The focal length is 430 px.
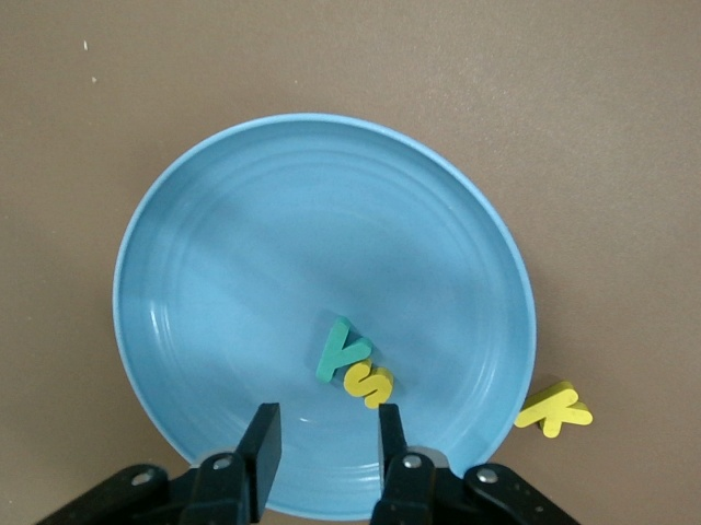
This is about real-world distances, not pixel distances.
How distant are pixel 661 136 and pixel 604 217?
0.039m

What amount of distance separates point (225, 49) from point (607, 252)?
199 millimetres

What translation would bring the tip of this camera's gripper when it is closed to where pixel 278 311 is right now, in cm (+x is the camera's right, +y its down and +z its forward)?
(-2.8, -4.0, 5.4)

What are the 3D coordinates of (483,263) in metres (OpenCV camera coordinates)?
(0.058, -0.002, 0.191)

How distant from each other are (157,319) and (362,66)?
0.160 metres

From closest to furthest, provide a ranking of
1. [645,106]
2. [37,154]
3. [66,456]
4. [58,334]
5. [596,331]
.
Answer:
[645,106]
[596,331]
[37,154]
[58,334]
[66,456]

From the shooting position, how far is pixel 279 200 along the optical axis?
0.671 ft

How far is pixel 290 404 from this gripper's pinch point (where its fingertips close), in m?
0.071

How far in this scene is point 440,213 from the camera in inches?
7.54

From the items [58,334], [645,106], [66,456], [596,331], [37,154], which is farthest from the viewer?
[66,456]

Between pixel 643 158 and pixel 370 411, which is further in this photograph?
pixel 370 411

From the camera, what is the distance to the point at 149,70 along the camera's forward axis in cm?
20.4

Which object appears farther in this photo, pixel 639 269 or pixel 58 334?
pixel 58 334

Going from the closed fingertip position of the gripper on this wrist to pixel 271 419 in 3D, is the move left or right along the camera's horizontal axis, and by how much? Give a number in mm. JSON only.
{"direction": "left", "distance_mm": 19}

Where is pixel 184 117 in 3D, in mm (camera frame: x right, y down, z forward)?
(-83, -74, 207)

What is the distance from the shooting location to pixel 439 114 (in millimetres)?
189

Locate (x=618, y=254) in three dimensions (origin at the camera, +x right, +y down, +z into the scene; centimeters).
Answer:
(12.0, -0.6, 19.1)

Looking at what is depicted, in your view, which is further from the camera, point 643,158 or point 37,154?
point 37,154

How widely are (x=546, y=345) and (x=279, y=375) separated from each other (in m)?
0.136

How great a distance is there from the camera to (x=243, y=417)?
23.2cm

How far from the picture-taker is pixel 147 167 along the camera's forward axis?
8.51 inches

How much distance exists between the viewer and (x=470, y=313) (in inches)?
7.97

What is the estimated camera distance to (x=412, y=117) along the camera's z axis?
7.52 inches

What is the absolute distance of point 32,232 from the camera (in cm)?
23.5

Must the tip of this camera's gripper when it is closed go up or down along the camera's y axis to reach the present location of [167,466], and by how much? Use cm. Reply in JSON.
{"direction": "down", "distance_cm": 6.1}

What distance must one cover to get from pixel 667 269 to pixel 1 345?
1.199ft

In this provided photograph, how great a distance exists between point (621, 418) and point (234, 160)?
0.224 metres
